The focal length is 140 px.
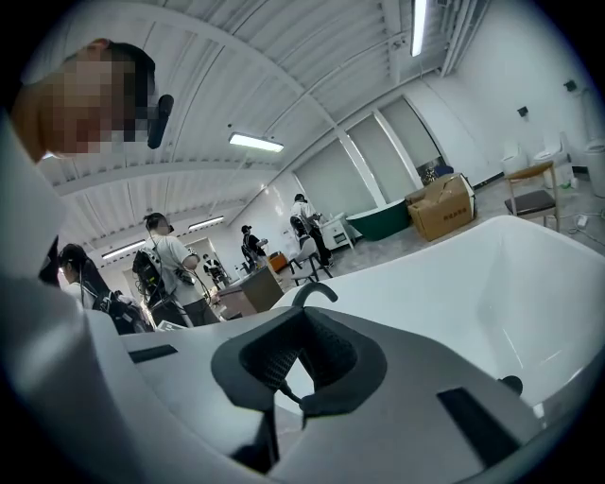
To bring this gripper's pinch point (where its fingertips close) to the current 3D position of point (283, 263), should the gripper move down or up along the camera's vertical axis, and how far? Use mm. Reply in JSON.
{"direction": "down", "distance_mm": 811}

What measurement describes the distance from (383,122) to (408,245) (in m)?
2.781

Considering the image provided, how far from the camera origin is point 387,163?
282.4 centimetres

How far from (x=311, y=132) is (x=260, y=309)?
3779 mm

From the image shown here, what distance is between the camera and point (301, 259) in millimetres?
2150

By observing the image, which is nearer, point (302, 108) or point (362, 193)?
point (302, 108)

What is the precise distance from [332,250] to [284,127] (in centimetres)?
309.8

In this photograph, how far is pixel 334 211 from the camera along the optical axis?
3835mm

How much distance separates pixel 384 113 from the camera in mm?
2430

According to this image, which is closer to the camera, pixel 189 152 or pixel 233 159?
pixel 189 152

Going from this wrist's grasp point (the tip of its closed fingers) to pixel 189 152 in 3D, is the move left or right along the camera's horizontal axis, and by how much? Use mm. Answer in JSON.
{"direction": "left", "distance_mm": 1872}

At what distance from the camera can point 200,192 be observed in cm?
302.8

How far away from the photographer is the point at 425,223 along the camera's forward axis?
61.63 inches

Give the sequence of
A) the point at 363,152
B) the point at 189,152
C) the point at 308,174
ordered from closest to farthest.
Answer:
the point at 189,152
the point at 363,152
the point at 308,174

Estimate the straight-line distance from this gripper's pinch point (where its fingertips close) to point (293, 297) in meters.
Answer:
1.037

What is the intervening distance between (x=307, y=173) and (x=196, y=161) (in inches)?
109.78

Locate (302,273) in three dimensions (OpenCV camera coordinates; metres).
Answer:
(-0.037, 0.471, 1.894)

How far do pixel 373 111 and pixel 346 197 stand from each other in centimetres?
220.9

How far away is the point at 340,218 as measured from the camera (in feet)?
10.837

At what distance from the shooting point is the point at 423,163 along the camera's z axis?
2409 millimetres

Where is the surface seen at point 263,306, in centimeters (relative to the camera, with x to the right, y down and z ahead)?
(-48.3, 79.5, 155.0)

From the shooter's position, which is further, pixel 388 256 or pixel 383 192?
pixel 383 192

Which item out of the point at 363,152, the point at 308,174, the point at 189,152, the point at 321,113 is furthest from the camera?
the point at 308,174

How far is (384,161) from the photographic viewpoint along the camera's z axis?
111.92 inches

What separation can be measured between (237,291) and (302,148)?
3.534 metres

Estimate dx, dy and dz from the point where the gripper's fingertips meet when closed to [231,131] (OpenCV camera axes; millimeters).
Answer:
(-1210, -1819, 1797)

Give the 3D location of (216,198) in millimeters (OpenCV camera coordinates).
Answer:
(-2594, -1186, 3738)
